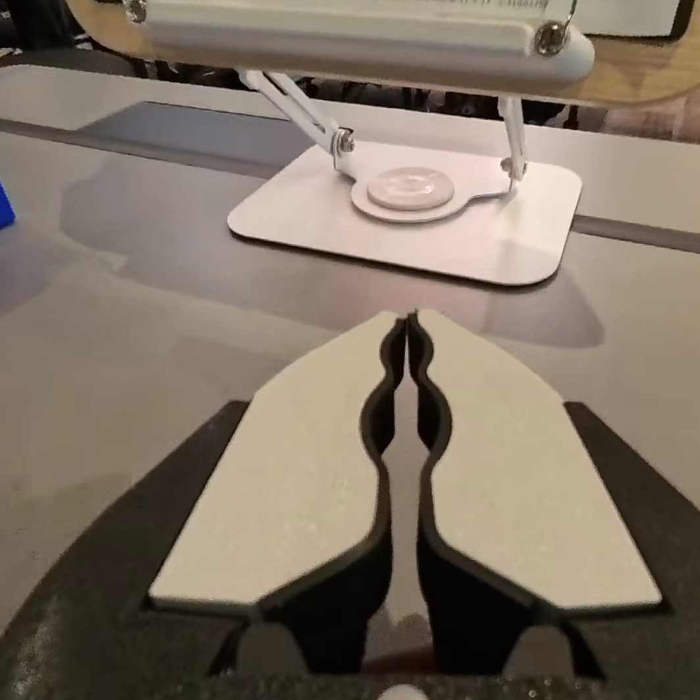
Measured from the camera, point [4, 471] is 23.8 cm away.
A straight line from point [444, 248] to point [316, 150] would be 18.9 cm long.
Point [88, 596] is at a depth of 6.7 cm.
